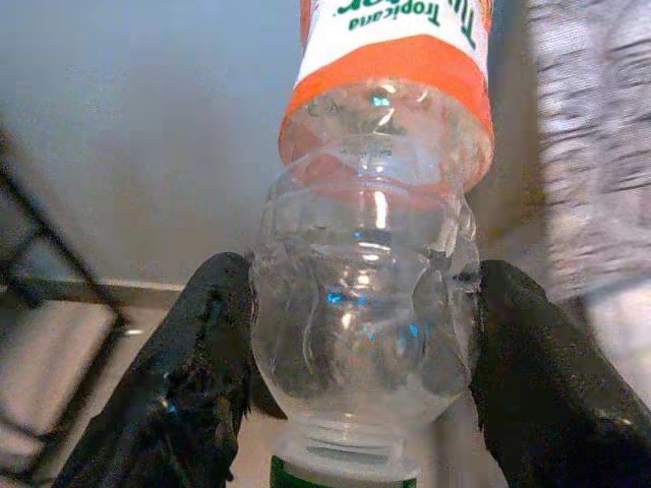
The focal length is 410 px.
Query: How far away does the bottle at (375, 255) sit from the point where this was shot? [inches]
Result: 3.0
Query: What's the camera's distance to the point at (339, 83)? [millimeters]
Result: 81
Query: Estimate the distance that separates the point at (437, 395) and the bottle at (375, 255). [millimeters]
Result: 28
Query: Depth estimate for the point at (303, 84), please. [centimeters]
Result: 8.8
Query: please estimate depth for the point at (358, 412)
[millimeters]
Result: 75
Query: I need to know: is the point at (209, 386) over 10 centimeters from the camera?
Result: nope
